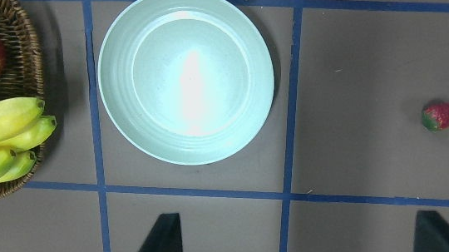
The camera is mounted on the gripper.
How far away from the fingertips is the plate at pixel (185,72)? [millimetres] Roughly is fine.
324
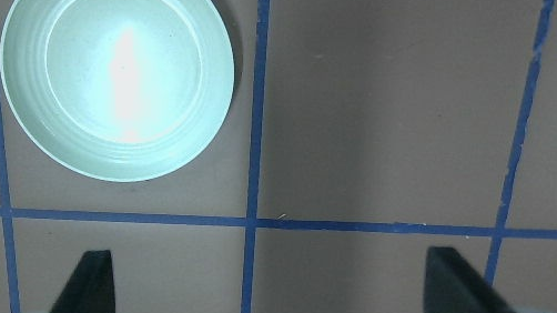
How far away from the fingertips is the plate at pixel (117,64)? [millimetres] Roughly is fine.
327
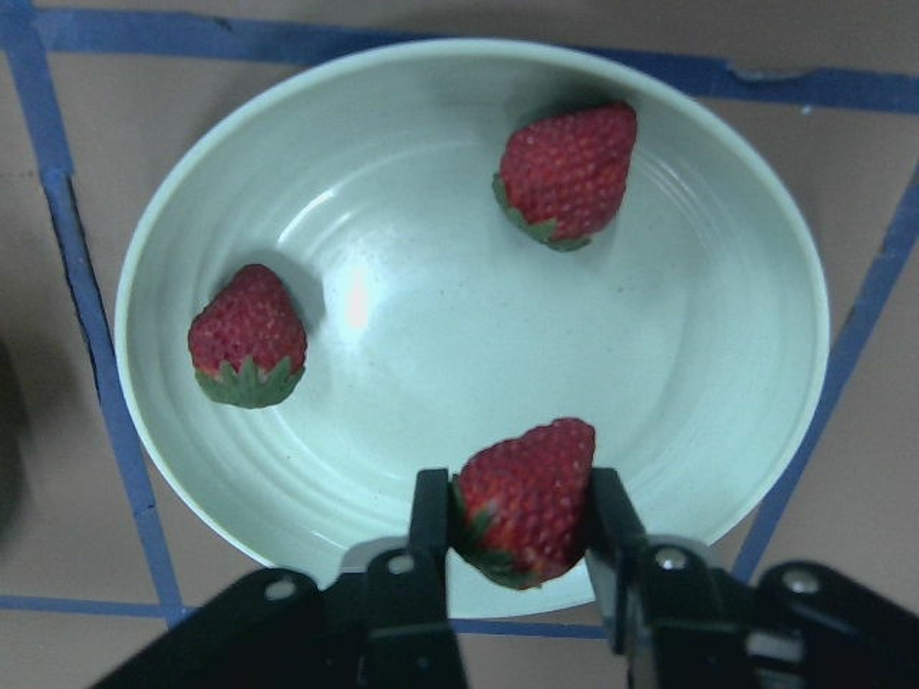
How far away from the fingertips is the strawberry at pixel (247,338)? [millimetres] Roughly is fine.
81
